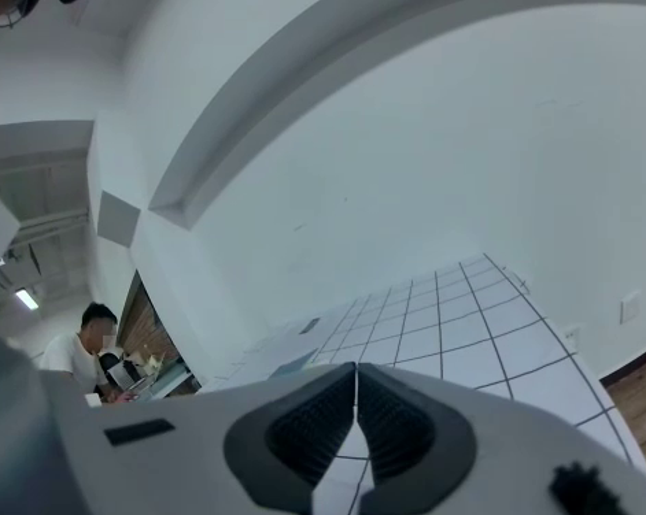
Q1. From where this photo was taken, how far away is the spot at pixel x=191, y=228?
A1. It's roughly 91.5 cm from the lens.

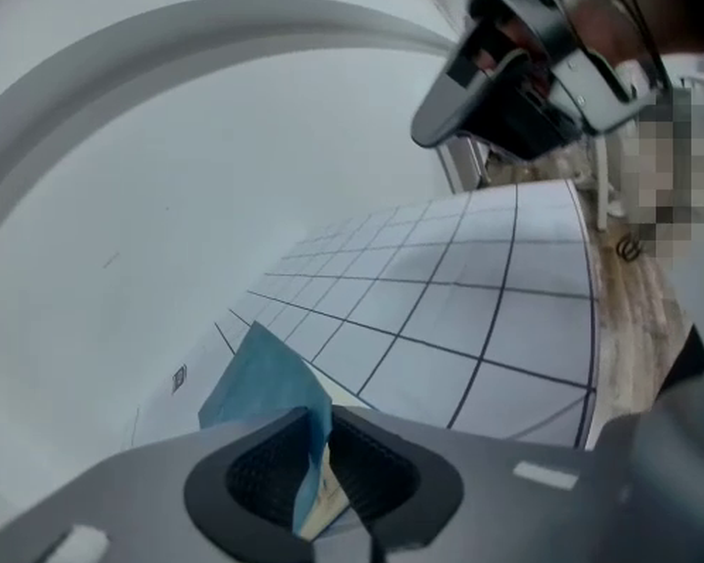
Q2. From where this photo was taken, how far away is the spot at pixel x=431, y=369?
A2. It's roughly 13.6 cm from the lens.

